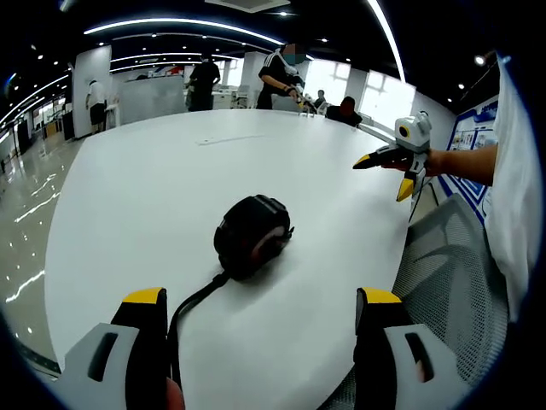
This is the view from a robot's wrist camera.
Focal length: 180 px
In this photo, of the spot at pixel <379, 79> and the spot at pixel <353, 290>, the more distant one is the spot at pixel <379, 79>.
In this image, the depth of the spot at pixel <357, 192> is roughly 16.9 inches.
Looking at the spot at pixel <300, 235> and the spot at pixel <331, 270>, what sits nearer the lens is the spot at pixel <331, 270>.
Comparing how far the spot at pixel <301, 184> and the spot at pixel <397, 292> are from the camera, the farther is the spot at pixel <301, 184>.
